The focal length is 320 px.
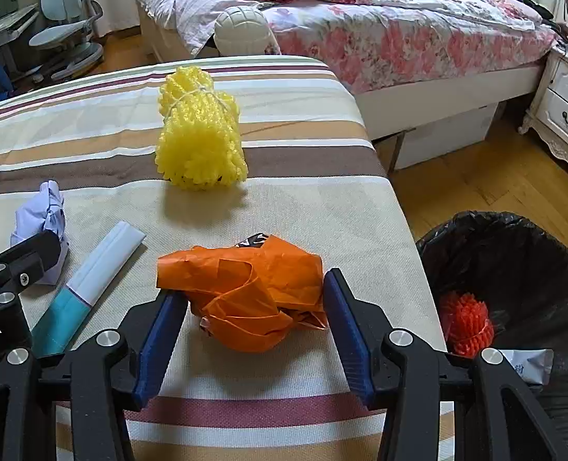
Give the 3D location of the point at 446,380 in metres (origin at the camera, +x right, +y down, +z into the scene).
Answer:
(0.042, 0.039, 0.069)

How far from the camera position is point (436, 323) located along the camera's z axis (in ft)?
0.452

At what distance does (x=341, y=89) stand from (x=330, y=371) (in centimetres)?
24.0

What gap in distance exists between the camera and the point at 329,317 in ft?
0.359

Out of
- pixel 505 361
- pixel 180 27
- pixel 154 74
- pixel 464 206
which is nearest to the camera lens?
pixel 505 361

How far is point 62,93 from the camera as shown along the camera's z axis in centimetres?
26.8

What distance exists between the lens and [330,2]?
539 mm

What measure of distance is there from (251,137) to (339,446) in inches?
7.43

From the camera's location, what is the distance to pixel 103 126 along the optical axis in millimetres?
222

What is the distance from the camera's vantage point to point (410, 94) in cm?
77.9

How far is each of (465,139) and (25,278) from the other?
4.837ft

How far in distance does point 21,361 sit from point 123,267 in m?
0.092

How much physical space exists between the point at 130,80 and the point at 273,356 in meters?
0.294

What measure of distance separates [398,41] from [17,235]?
0.777 metres

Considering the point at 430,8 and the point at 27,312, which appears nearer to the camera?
the point at 27,312

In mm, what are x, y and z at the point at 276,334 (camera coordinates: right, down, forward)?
(-2, 37, 109)

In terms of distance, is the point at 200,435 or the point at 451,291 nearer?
the point at 200,435

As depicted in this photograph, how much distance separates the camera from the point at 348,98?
264 millimetres

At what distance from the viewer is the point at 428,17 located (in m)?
0.622

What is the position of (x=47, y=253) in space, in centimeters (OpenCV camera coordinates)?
(-10.9, 1.4, 12.0)

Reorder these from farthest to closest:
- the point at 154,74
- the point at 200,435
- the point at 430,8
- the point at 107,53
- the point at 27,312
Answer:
the point at 107,53, the point at 430,8, the point at 154,74, the point at 27,312, the point at 200,435

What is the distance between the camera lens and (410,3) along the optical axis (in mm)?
611

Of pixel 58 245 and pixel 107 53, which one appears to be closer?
pixel 58 245
